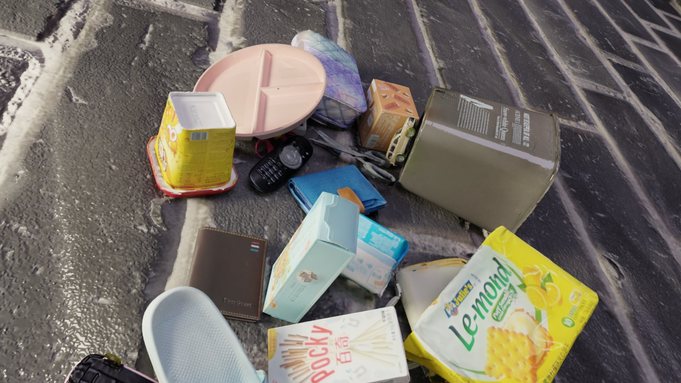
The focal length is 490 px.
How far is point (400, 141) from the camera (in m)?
0.848
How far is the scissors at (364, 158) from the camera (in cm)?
85.2
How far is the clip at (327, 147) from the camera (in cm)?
87.0
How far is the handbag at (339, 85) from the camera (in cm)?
93.2
